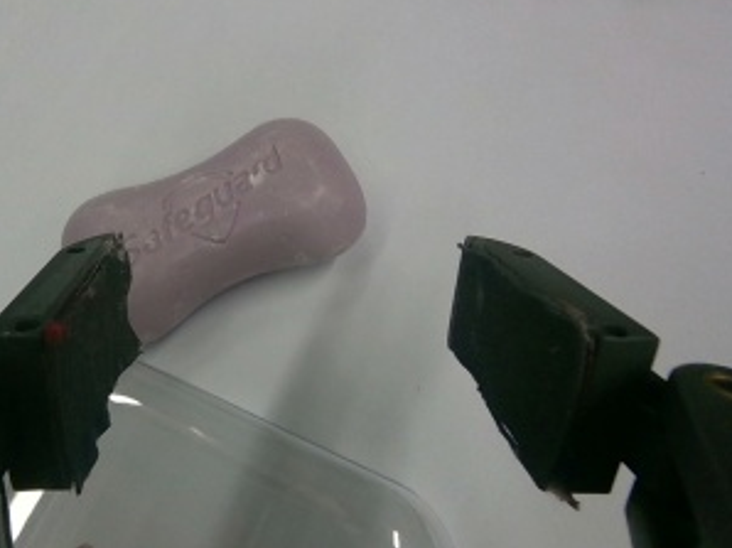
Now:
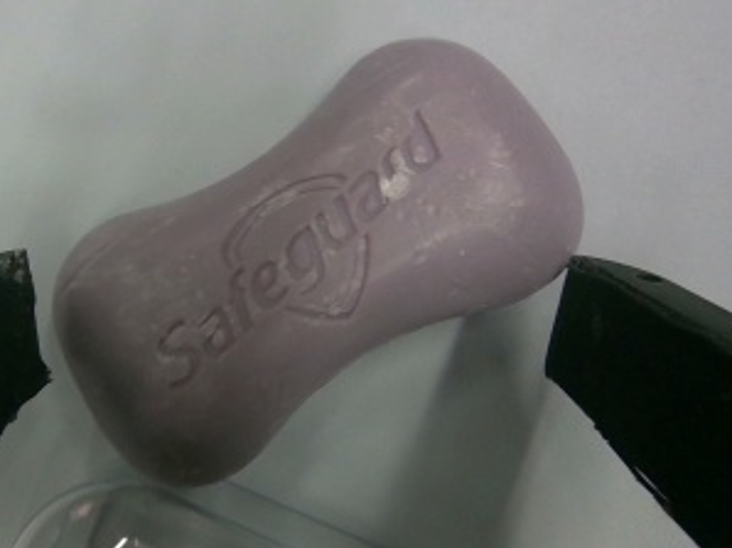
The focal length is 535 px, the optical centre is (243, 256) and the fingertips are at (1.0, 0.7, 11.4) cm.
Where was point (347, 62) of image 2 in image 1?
[246, 129]
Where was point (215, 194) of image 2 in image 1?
[163, 179]
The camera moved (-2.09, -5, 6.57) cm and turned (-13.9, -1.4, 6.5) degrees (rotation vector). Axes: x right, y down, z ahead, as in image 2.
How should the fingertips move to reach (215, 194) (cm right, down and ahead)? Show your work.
In image 1: (163, 179)
Lens distortion: small
Corrected for the turn = (163, 179) rotated by (13.9, 1.4, -6.5) degrees = (155, 49)
Shift in y = 49 − 194 = -145 px
Pixels from centre = 49 − 256 = -207 px
Depth = (focal length × move down − pixels from centre × move ahead) / shift = (535 × (-5) − (-207) × 6.57) / (-145) = (-2675 − (-1359.99)) / (-145) = -1315.01 / (-145) = 9.1 cm
Right of the camera = (x − centre x) × depth / focal length = (215 − 243) × 9.1 / 535 = -0.5 cm
Down from the camera = (y − centre y) × depth / focal length = (194 − 256) × 9.1 / 535 = -1.1 cm
Offset = (right, down, depth) − fingertips = (-0.5, -1.1, 9.1) − (1.0, 0.7, 11.4) = (-1.5, -1.8, -2.3) cm
Between the fingers? no
